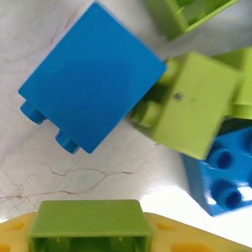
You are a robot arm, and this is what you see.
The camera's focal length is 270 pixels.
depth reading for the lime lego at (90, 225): 2.8 inches
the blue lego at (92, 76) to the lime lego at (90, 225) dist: 1.8 inches
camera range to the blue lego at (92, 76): 3.4 inches
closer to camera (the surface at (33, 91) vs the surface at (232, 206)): the surface at (33, 91)
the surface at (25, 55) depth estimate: 4.4 inches
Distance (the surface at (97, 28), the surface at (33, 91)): 1.1 inches
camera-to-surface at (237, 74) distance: 3.7 inches
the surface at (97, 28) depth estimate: 3.4 inches
